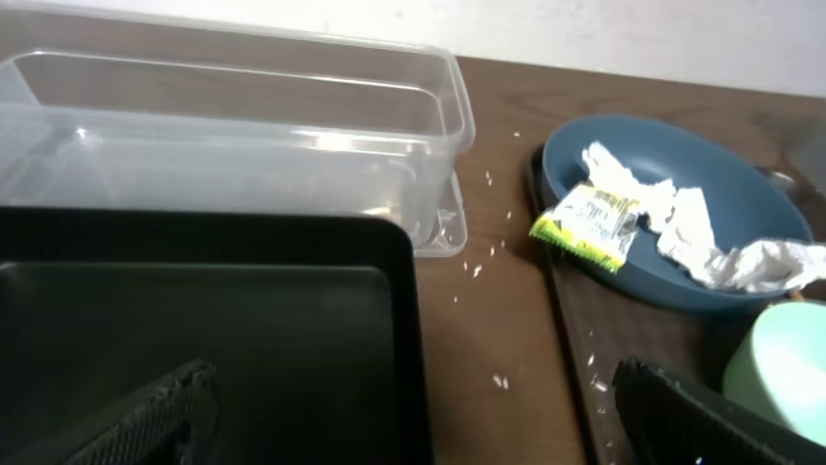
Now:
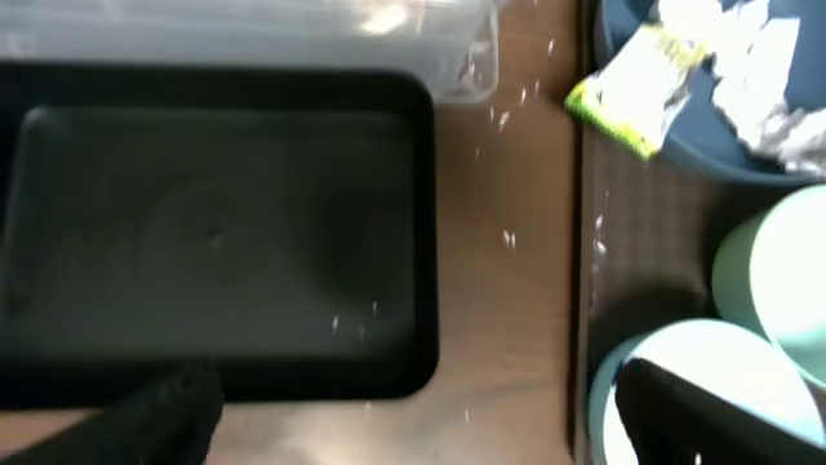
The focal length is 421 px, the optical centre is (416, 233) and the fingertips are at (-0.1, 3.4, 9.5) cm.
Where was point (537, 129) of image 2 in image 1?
[510, 278]
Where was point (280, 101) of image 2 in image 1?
[264, 249]
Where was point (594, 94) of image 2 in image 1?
[554, 223]
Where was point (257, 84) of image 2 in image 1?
[245, 229]
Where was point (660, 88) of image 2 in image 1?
[608, 222]
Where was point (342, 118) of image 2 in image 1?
[323, 267]
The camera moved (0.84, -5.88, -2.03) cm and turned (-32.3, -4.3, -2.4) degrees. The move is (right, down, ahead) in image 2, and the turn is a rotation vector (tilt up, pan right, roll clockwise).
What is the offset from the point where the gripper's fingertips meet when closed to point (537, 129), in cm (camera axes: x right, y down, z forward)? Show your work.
Match in image 1: (510, 278)
Lens distortion: small
With the camera's turn undone = (510, 278) rotated by (32.3, 4.3, 2.4) degrees = (560, 30)
Shift in y = 30 - 129 = -99 px
Pixels from centre = 30 - 233 = -203 px
Depth = (focal length * move down - pixels from centre * move ahead) / shift = (421 * (-5.88) - (-203) * (-2.03)) / (-99) = (-2475.48 - 412.09) / (-99) = -2887.57 / (-99) = 29.2 cm
Right of the camera = (x - centre x) * depth / focal length = (537 - 416) * 29.2 / 421 = 8.4 cm
Down from the camera = (y - centre y) * depth / focal length = (129 - 233) * 29.2 / 421 = -7.2 cm
Offset = (right, down, depth) - fingertips = (8.4, -7.2, 29.2) - (-0.1, 3.4, 9.5) = (8.5, -10.6, 19.7) cm
Between the fingers? no
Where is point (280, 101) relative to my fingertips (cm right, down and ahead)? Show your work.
Match in image 1: (264, 249)
Lens distortion: small
With the camera's turn undone = (264, 249) rotated by (32.3, 4.3, 2.4) degrees = (284, -15)
Shift in y = -15 - 101 = -116 px
Pixels from centre = -15 - 233 = -248 px
Depth = (focal length * move down - pixels from centre * move ahead) / shift = (421 * (-5.88) - (-248) * (-2.03)) / (-116) = (-2475.48 - 503.44) / (-116) = -2978.92 / (-116) = 25.7 cm
Right of the camera = (x - centre x) * depth / focal length = (280 - 416) * 25.7 / 421 = -8.3 cm
Down from the camera = (y - centre y) * depth / focal length = (101 - 233) * 25.7 / 421 = -8.1 cm
Offset = (right, down, depth) - fingertips = (-8.3, -8.1, 25.7) - (-0.1, 3.4, 9.5) = (-8.2, -11.5, 16.2) cm
Between the fingers? no
